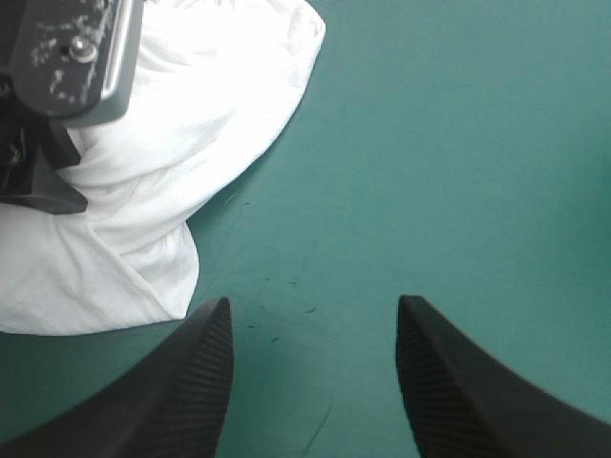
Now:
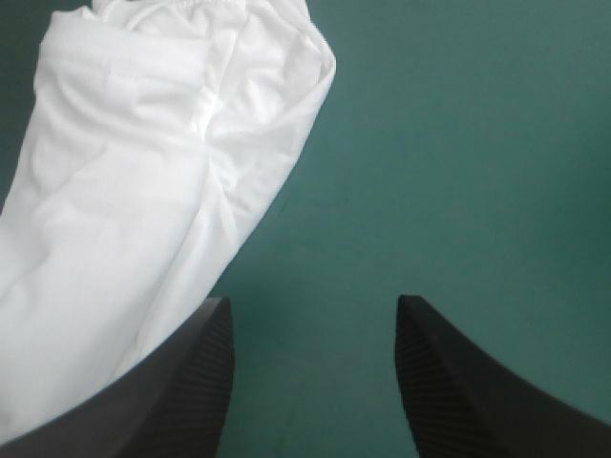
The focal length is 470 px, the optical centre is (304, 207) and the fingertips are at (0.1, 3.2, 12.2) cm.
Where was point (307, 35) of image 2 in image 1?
[303, 8]
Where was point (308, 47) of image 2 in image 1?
[304, 14]
